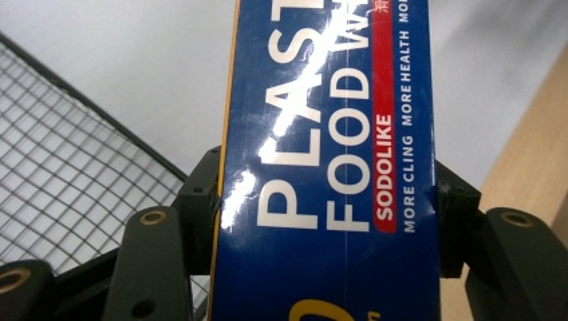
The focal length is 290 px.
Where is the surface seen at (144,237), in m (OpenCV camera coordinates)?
(-0.031, 0.017, 0.065)

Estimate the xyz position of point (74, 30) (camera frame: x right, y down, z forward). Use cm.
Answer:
(-18.4, -11.5, 25.2)

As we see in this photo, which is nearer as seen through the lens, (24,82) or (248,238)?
(248,238)

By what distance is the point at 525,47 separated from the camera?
0.883 feet

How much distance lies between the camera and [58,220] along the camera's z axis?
21.7 centimetres

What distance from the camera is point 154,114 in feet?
0.783

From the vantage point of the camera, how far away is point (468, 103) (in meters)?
0.253

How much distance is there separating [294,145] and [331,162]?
0.43 inches

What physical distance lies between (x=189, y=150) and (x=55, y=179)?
4.10 inches

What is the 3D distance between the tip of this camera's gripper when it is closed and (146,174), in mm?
166

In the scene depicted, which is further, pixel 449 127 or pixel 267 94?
pixel 449 127

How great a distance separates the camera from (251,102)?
0.267ft

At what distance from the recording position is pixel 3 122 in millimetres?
231

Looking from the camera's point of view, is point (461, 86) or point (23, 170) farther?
point (461, 86)

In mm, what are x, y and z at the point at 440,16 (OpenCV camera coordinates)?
(147, -136, 271)

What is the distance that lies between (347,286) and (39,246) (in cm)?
24.4

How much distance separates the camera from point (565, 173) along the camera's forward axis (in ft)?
0.856

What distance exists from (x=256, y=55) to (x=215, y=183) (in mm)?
39

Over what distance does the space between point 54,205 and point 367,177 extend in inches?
9.66

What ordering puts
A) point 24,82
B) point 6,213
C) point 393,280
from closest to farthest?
point 393,280, point 6,213, point 24,82

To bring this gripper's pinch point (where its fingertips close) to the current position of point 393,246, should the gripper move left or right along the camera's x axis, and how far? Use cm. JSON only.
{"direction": "right", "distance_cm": 1.7}

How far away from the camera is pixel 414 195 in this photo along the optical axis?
7.4 cm

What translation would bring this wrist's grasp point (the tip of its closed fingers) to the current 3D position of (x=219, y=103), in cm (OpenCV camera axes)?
(-6.4, -5.0, 13.2)

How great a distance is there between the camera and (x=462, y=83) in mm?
257

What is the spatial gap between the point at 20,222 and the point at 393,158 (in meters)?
0.269

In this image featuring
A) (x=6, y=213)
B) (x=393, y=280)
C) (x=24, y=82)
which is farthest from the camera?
(x=24, y=82)

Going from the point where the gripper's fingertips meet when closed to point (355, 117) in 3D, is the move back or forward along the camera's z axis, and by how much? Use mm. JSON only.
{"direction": "back", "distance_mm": 33}
